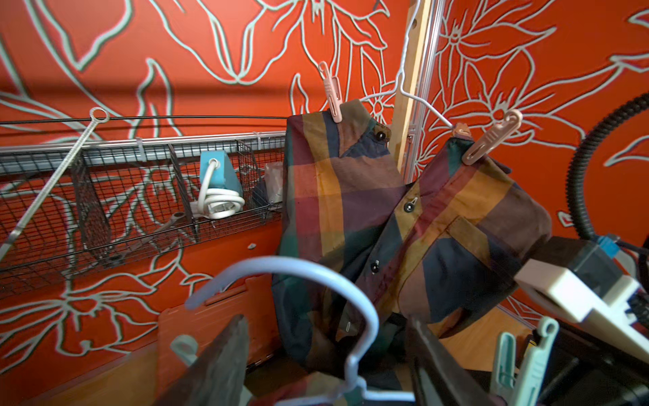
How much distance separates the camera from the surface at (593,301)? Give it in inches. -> About 5.8 in from the camera.
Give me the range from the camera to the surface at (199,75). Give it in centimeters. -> Estimated at 40.1 cm.
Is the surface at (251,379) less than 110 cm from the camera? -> Yep
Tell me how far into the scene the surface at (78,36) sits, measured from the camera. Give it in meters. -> About 0.309 m.
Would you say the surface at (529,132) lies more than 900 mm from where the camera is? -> Nope
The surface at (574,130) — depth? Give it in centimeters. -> Depth: 49.9 cm.
